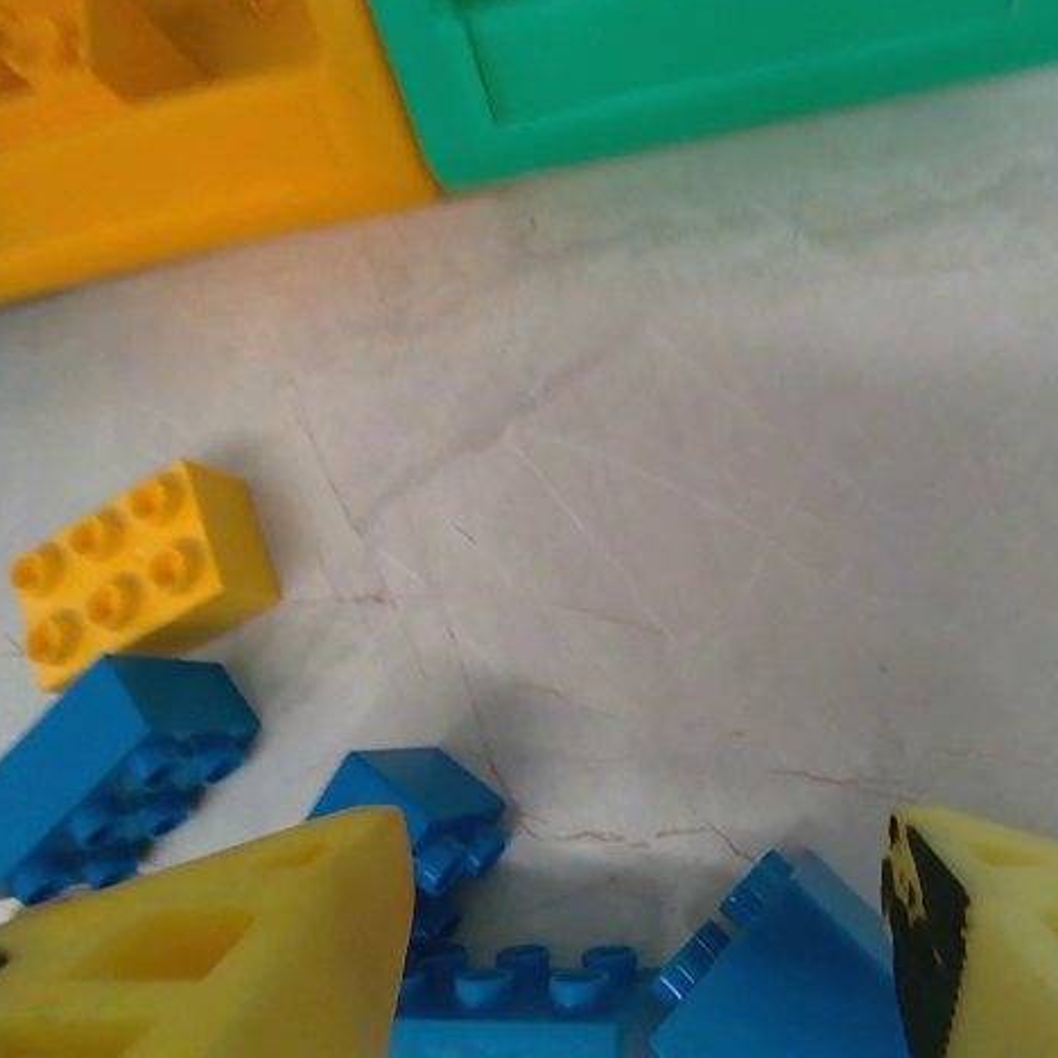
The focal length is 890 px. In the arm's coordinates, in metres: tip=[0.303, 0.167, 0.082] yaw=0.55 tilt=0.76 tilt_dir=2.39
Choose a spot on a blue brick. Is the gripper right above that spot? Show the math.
Blue brick: pixel (96, 776)
Going straight down, the gripper lands at: (742, 813)
Offset right in the picture ≈ -0.114 m
Offset up in the picture ≈ 0.008 m
Picture right, in the arm's axes = (cos(yaw), sin(yaw)) = (cos(0.55), sin(0.55)) = (0.853, 0.523)
Picture up, in the arm's axes = (-sin(yaw), cos(yaw)) = (-0.523, 0.853)
Move = offset right × picture right + offset up × picture up = -0.114 × (0.853, 0.523) + 0.008 × (-0.523, 0.853) = (-0.101, -0.053) m
New position = tip + move = (0.303, 0.167) + (-0.101, -0.053) = (0.202, 0.114) m
Length of the move = √((-0.101)² + (-0.053)²) = 0.114 m
Lined up (within 0.02 m)? 0.114 ≥ 0.02, so no
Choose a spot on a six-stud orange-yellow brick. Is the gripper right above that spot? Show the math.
Six-stud orange-yellow brick: pixel (141, 573)
Going straight down, the gripper lands at: (742, 813)
Offset right in the picture ≈ -0.119 m
Offset up in the picture ≈ 0.048 m
Picture right, in the arm's axes = (cos(yaw), sin(yaw)) = (cos(0.55), sin(0.55)) = (0.853, 0.523)
Picture up, in the arm's axes = (-sin(yaw), cos(yaw)) = (-0.523, 0.853)
Move = offset right × picture right + offset up × picture up = -0.119 × (0.853, 0.523) + 0.048 × (-0.523, 0.853) = (-0.127, -0.021) m
New position = tip + move = (0.303, 0.167) + (-0.127, -0.021) = (0.176, 0.146) m
Length of the move = √((-0.127)² + (-0.021)²) = 0.129 m
Lined up (within 0.02 m)? 0.129 ≥ 0.02, so no
